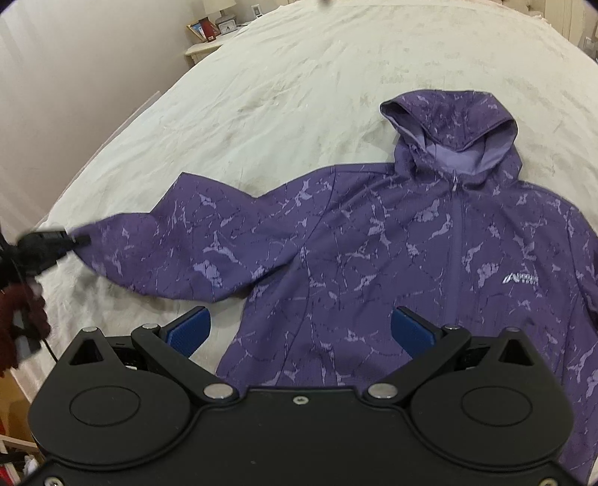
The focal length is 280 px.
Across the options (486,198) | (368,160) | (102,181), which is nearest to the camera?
(486,198)

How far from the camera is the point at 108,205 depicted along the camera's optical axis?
1.485 feet

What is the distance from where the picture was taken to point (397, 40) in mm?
607

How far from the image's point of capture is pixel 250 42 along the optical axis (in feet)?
2.56

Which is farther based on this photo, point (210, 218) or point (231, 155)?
point (231, 155)

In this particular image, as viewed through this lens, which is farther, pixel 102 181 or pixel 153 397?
pixel 102 181

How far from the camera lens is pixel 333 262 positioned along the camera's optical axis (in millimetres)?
294

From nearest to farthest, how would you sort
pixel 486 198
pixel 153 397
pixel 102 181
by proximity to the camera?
1. pixel 153 397
2. pixel 486 198
3. pixel 102 181

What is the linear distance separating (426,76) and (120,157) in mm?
741

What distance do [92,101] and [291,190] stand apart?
135.5 centimetres

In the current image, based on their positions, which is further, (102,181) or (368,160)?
(102,181)

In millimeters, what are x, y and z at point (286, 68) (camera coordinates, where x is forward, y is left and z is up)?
(604, 48, 464)

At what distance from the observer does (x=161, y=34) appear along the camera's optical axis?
1014 millimetres

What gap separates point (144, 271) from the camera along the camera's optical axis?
33.5cm

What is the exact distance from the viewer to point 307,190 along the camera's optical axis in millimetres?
352

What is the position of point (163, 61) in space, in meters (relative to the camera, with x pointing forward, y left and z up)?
(1.132, 0.786, 1.045)

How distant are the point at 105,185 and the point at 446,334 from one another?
65.9cm

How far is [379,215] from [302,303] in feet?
0.44

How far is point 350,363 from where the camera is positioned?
23.5cm

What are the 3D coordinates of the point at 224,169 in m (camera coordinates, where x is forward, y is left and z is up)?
(0.427, 0.132, 0.130)

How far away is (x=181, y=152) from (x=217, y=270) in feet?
1.06

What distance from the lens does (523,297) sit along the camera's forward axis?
0.729 ft

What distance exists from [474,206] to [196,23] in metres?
1.66
